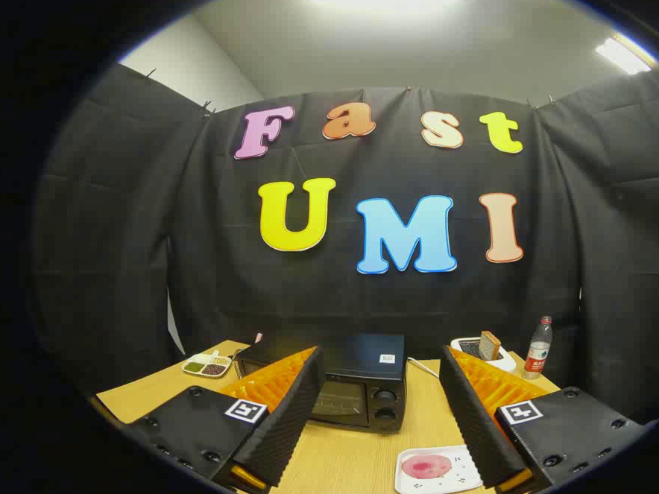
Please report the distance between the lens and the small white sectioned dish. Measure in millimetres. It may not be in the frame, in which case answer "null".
The camera is 618mm from the small white sectioned dish.
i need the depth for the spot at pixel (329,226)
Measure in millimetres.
Around 875mm.
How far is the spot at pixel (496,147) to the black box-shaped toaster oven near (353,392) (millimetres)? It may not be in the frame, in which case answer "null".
Approximately 1048mm.
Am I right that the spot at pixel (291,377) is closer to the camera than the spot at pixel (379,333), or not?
Yep
